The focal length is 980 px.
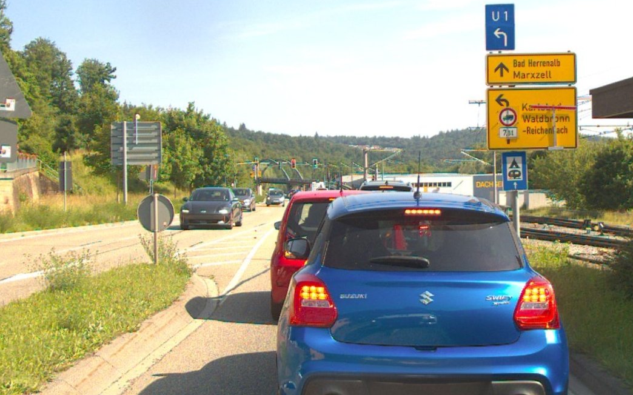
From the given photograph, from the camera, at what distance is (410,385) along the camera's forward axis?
5421mm

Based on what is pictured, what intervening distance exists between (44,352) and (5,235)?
70.9 feet

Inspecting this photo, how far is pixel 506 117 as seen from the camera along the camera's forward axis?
1939 centimetres

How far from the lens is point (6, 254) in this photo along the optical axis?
874 inches

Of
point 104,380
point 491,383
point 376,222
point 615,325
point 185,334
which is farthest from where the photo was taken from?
point 185,334

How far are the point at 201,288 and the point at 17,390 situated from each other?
24.5ft

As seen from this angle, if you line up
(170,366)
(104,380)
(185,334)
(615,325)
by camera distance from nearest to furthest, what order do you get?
(104,380) → (170,366) → (615,325) → (185,334)

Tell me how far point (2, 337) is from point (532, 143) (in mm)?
13036

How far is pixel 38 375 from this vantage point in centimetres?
710

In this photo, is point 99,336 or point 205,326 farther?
point 205,326

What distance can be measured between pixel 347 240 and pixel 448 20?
47.8ft

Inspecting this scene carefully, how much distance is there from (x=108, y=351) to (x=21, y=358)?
0.97 metres

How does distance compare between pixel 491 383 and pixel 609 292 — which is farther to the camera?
pixel 609 292

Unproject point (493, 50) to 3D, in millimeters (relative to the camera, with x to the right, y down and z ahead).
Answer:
(3559, -2811, 19521)

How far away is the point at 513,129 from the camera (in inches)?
763

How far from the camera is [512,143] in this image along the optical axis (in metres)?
19.4

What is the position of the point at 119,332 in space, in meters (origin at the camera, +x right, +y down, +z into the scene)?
(-1.84, 1.20, 9.21)

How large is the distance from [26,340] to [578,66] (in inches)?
548

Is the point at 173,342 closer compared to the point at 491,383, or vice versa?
the point at 491,383

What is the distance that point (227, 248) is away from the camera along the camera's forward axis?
24345 mm

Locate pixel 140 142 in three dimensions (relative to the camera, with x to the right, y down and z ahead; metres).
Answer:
(-10.86, -3.24, 60.70)

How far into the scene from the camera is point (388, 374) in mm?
5452

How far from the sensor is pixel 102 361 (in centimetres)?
805
